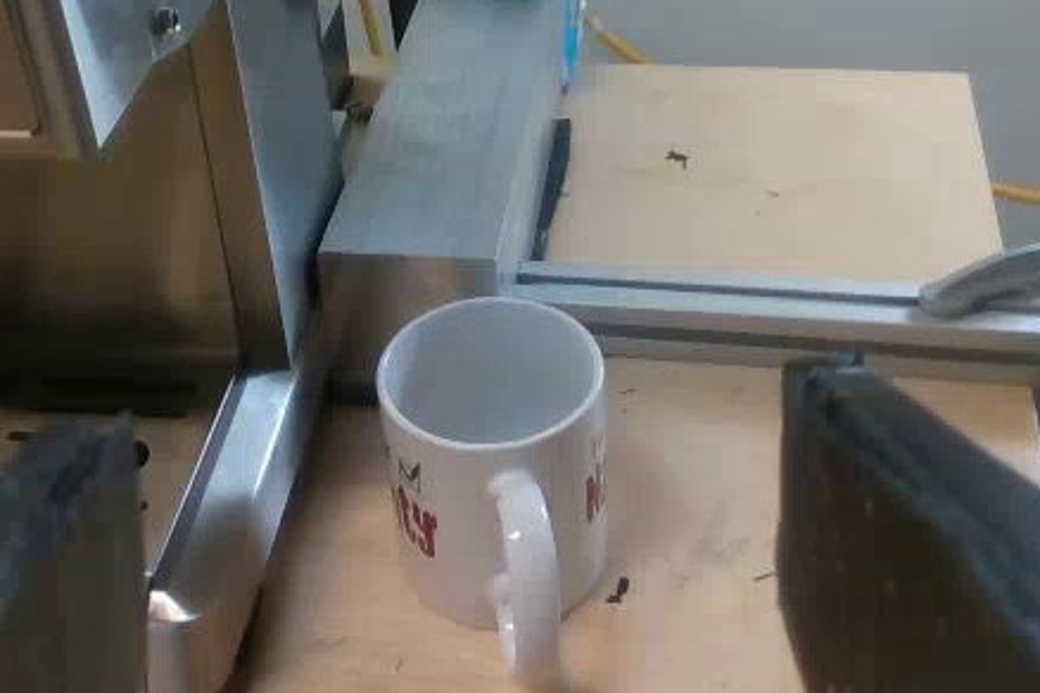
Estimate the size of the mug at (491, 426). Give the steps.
Actual span ≈ 11.9 cm
Edges: (491, 297), (491, 625)
Span in the image = 625 - 297 = 328 px
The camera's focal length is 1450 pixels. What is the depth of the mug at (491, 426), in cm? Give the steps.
Distance = focal length × actual span / span in the image = 1450 × 11.9 / 328 = 52.6 cm
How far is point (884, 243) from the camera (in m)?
0.71
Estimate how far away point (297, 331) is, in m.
0.59
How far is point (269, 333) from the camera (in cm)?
58.0
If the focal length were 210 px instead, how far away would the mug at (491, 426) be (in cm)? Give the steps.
Distance = focal length × actual span / span in the image = 210 × 11.9 / 328 = 7.6 cm
